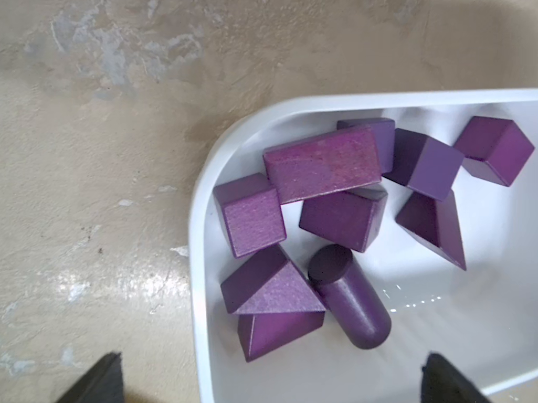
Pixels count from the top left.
**Question:** The purple cube at (496, 147) gets reached by a sideways scan starting at the image centre if the scan goes which way, left or right?
**Answer:** Right.

**Question:** To drag the white storage bin at (503, 315) toward the middle of the image, which side of it do you hold, right or left?
**Answer:** Left.

**Question:** If the camera wanted to lean toward the purple cube at (496, 147), which way would it lean, right or left?
**Answer:** Right.

**Question:** A scanner reads this picture one horizontal line at a time, beginning with the bottom line. Which of the purple cube at (496, 147) or the purple cylinder at (349, 295) does it reach first?
**Answer:** The purple cylinder.

**Question:** If you slide a sheet of paper up over the printed photo from its bottom edge, which of the purple cube at (496, 147) or the purple cylinder at (349, 295) gets hidden first?
**Answer:** The purple cylinder.

